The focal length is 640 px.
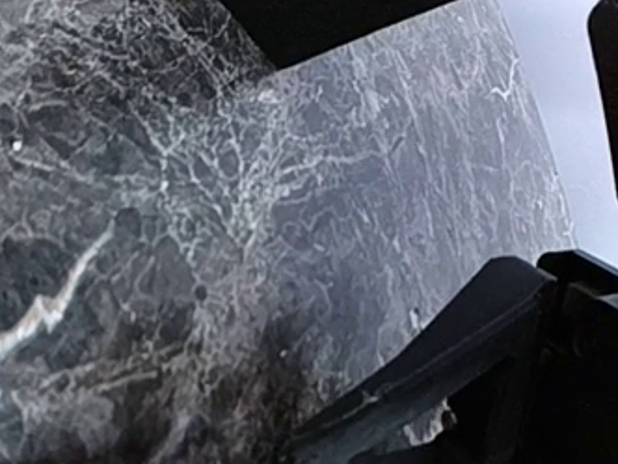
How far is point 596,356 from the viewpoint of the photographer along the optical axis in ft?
0.434

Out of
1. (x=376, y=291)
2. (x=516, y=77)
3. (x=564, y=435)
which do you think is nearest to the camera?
(x=564, y=435)

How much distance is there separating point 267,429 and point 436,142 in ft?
0.584

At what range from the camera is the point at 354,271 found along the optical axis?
0.582 feet

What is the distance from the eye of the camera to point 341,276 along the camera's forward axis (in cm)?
17.0

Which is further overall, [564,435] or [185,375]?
[564,435]

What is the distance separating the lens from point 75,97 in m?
0.106

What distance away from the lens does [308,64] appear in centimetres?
18.6

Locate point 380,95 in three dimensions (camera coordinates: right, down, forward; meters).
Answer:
(0.026, -0.050, 0.230)

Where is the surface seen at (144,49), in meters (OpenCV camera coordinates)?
(-0.033, -0.038, 0.125)

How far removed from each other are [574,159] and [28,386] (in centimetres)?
67.1

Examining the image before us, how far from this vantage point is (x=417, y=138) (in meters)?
0.252

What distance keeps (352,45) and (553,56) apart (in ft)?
1.620

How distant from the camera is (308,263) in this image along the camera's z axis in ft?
0.517

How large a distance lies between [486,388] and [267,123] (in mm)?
83

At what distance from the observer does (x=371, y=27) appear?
6.09 inches

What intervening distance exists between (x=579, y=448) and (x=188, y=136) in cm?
11.3

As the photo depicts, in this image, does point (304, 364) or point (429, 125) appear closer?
point (304, 364)

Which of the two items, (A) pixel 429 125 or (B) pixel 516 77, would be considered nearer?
(A) pixel 429 125

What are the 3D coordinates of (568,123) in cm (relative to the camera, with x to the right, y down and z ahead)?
(28.0, -12.0, 64.9)

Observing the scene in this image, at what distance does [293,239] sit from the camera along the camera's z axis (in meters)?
0.154

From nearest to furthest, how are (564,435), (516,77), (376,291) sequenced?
(564,435) → (376,291) → (516,77)

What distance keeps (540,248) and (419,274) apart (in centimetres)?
24.2
